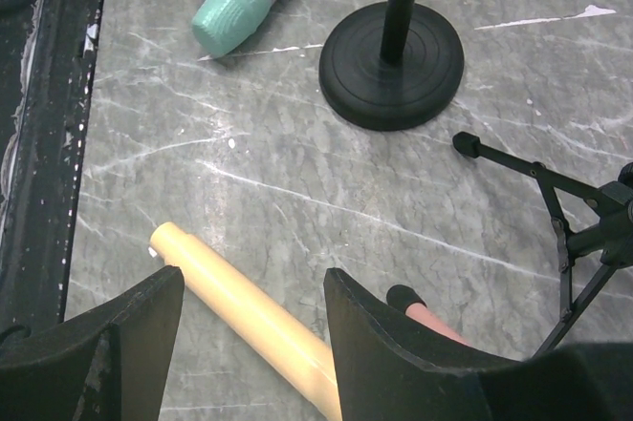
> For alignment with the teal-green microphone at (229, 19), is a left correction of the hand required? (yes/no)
yes
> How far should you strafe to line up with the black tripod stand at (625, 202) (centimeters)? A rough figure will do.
18 centimeters to the right
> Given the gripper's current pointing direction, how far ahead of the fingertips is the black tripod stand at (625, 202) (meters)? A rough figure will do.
0.06 meters
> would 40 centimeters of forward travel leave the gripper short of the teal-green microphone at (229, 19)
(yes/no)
no
